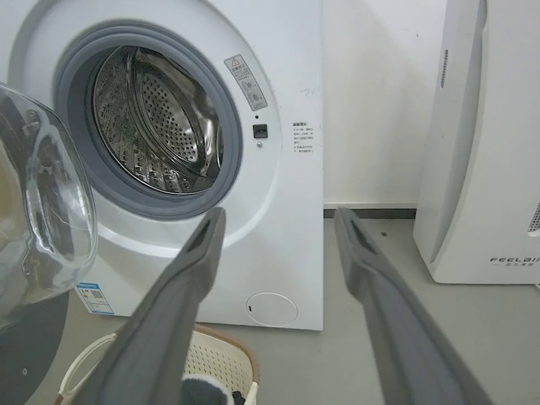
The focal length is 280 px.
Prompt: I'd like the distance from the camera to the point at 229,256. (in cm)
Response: about 54.8 cm

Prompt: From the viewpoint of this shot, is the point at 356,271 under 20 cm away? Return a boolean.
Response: true

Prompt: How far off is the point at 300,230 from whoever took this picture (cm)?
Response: about 49.3 cm

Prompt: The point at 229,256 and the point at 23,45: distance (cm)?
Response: about 48.6 cm

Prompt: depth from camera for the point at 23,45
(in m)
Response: about 0.426 m

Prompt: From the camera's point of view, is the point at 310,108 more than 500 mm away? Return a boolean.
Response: false

